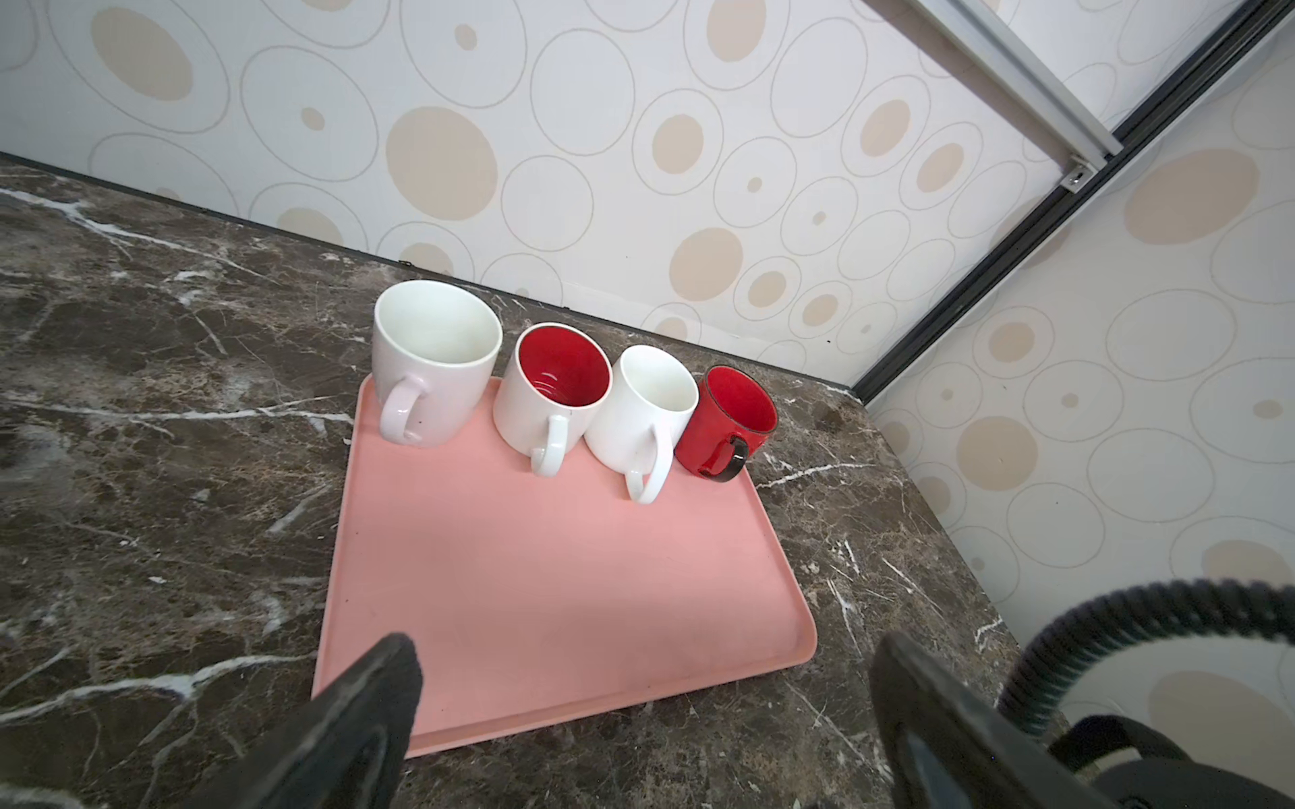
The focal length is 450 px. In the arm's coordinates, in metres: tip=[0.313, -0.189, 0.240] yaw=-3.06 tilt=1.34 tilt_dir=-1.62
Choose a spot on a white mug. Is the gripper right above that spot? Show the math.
White mug: at (438, 335)
Spot straight below the gripper: below the image
Error right in the image ≈ -0.090 m
Error up in the image ≈ 0.257 m
Image right, in the arm's axes = (cos(yaw), sin(yaw)) = (cos(-3.06), sin(-3.06)) = (-0.997, -0.082)
Image up, in the arm's axes = (-sin(yaw), cos(yaw)) = (0.082, -0.997)
Move = error right * image right + error up * image up = -0.090 * (-0.997, -0.082) + 0.257 * (0.082, -0.997) = (0.111, -0.249) m
Target = tip + move = (0.313, -0.189) + (0.111, -0.249) = (0.424, -0.438) m
Length of the move = sqrt(0.111^2 + (-0.249)^2) = 0.273 m
Lined up (within 0.02 m)? 0.273 >= 0.02, so no
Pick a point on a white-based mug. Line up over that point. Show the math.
White-based mug: at (528, 411)
Spot straight below the gripper: below the image
Error right in the image ≈ -0.011 m
Error up in the image ≈ 0.226 m
Image right, in the arm's axes = (cos(yaw), sin(yaw)) = (cos(-3.06), sin(-3.06)) = (-0.997, -0.082)
Image up, in the arm's axes = (-sin(yaw), cos(yaw)) = (0.082, -0.997)
Move = error right * image right + error up * image up = -0.011 * (-0.997, -0.082) + 0.226 * (0.082, -0.997) = (0.029, -0.224) m
Target = tip + move = (0.313, -0.189) + (0.029, -0.224) = (0.342, -0.413) m
Length of the move = sqrt(0.029^2 + (-0.224)^2) = 0.226 m
Already lined up (within 0.02 m)? 0.226 >= 0.02, so no
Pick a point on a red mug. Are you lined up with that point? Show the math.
Red mug: at (730, 428)
Spot straight below the gripper: below the image
Error right in the image ≈ 0.171 m
Error up in the image ≈ 0.268 m
Image right, in the arm's axes = (cos(yaw), sin(yaw)) = (cos(-3.06), sin(-3.06)) = (-0.997, -0.082)
Image up, in the arm's axes = (-sin(yaw), cos(yaw)) = (0.082, -0.997)
Move = error right * image right + error up * image up = 0.171 * (-0.997, -0.082) + 0.268 * (0.082, -0.997) = (-0.149, -0.281) m
Target = tip + move = (0.313, -0.189) + (-0.149, -0.281) = (0.164, -0.470) m
Length of the move = sqrt((-0.149)^2 + (-0.281)^2) = 0.318 m
Lined up (within 0.02 m)? 0.318 >= 0.02, so no
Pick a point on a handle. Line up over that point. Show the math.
Handle: at (546, 456)
Spot straight below the gripper: below the image
Error right in the image ≈ 0.011 m
Error up in the image ≈ 0.196 m
Image right, in the arm's axes = (cos(yaw), sin(yaw)) = (cos(-3.06), sin(-3.06)) = (-0.997, -0.082)
Image up, in the arm's axes = (-sin(yaw), cos(yaw)) = (0.082, -0.997)
Move = error right * image right + error up * image up = 0.011 * (-0.997, -0.082) + 0.196 * (0.082, -0.997) = (0.005, -0.196) m
Target = tip + move = (0.313, -0.189) + (0.005, -0.196) = (0.318, -0.385) m
Length of the move = sqrt(0.005^2 + (-0.196)^2) = 0.196 m
Already lined up (within 0.02 m)? 0.196 >= 0.02, so no
